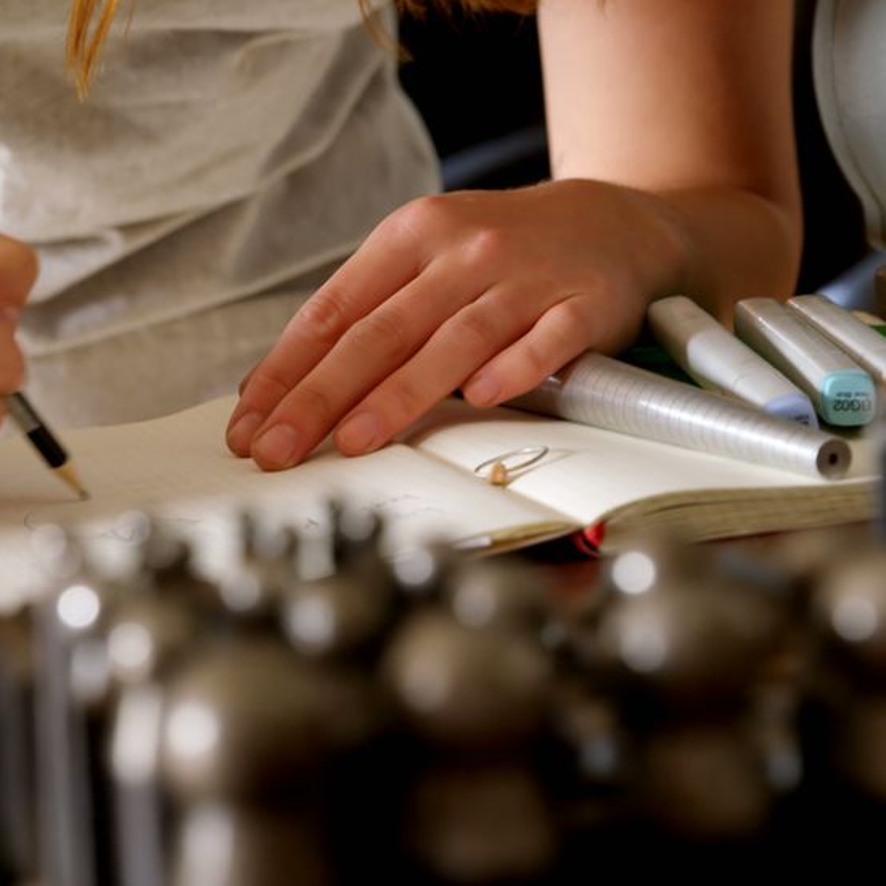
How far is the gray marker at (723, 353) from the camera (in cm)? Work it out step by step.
Edges: (657, 301), (814, 427)
Real size across the line of sight ≈ 5.9 cm
Apparent size = √((814 - 657)² + (427 - 301)²) = 201 px
Focal length ≈ 4060 px
Distance from the camera = focal length · real size / apparent size = 4060 · 5.9 / 201 = 119.2 cm
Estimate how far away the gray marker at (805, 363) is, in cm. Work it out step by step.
Edges: (745, 300), (870, 424)
Real size across the line of sight ≈ 5.1 cm
Apparent size = √((870 - 745)² + (424 - 300)²) = 176 px
Distance from the camera = focal length · real size / apparent size = 4060 · 5.1 / 176 = 117.6 cm
